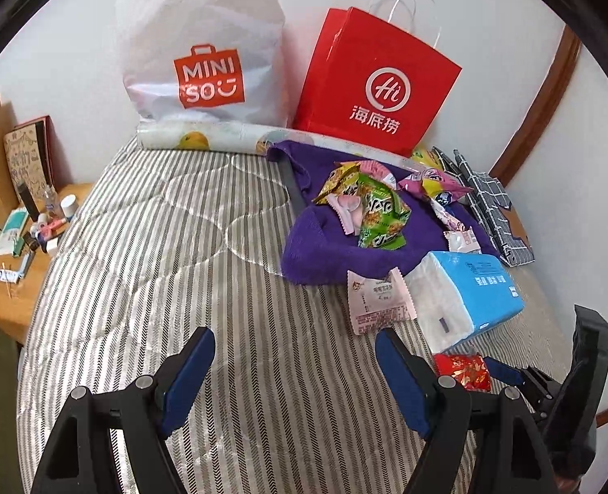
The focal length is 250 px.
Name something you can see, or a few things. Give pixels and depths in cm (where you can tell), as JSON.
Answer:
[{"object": "red paper bag", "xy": [375, 87], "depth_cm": 34.8}, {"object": "wooden side table", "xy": [17, 263]}, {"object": "checked cloth", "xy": [492, 209], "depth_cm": 41.8}, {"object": "rolled mat", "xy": [218, 138], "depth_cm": 30.5}, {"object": "purple towel", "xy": [328, 250], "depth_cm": 20.1}, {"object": "pink snack packet", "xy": [379, 302], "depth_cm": 20.5}]

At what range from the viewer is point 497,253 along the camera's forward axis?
318 mm

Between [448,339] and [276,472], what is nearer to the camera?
[276,472]

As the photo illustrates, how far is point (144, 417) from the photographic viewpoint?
0.157ft

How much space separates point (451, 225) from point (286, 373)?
327mm

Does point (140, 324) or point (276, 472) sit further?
point (140, 324)

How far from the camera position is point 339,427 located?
13.6cm

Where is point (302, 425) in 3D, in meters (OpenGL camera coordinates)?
(0.000, -0.114, -0.132)

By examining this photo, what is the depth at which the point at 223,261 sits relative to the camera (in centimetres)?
20.7

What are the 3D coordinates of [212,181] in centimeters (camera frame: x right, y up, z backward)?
(-10.8, 7.9, -27.9)

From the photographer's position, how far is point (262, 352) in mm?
162

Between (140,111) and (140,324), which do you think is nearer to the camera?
(140,324)

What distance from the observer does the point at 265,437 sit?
0.12 m

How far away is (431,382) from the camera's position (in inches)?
2.70

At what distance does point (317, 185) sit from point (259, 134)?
0.356 feet

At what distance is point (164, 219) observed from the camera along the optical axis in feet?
0.72

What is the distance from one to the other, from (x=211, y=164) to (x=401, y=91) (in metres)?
0.34

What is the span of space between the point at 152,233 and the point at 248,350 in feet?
0.46
